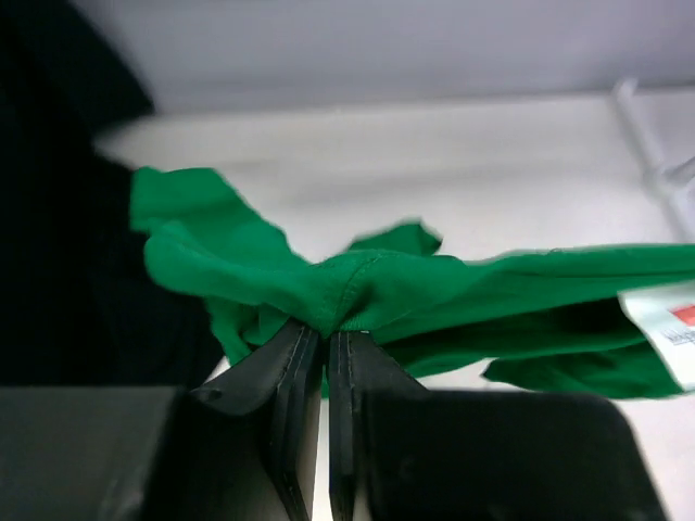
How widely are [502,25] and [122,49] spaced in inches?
19.89

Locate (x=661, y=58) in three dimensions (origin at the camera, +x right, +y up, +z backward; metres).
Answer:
(0.525, 0.345, -0.692)

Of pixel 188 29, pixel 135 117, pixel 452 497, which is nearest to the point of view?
pixel 452 497

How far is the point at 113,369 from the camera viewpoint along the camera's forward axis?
0.454 metres

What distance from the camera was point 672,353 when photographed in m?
0.126

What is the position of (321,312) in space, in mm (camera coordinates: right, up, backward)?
(-6, -13, -127)

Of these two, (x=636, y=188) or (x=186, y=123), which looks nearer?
(x=186, y=123)

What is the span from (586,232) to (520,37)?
29.9cm

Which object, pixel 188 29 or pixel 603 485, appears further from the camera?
pixel 188 29

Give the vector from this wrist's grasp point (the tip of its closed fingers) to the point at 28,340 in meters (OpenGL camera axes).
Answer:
(-0.267, -0.046, -0.214)

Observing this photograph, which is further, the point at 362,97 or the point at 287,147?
the point at 362,97

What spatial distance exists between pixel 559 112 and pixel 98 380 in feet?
2.459

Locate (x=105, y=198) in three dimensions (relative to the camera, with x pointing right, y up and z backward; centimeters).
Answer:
(-28.6, 8.3, -50.7)

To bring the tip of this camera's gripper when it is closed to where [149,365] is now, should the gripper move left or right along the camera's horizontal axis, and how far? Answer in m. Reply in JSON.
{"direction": "left", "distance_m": 0.205}

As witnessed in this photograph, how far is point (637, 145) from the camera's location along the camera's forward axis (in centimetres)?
67.0

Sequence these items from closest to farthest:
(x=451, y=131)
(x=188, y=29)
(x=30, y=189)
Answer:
1. (x=30, y=189)
2. (x=188, y=29)
3. (x=451, y=131)

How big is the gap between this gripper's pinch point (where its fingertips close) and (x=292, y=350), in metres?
0.050

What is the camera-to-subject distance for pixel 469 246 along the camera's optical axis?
1.924 ft

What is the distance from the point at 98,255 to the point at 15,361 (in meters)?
0.162

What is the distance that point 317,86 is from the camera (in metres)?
0.644

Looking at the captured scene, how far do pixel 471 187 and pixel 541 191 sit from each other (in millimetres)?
108

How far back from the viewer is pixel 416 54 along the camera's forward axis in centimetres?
61.1

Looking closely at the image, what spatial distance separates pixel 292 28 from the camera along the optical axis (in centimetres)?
53.9

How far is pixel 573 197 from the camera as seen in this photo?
629 mm

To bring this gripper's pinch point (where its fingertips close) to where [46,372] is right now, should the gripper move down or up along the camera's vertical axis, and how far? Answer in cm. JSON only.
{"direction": "down", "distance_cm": 8.0}

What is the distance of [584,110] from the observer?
2.237ft

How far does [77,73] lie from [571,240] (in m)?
0.652
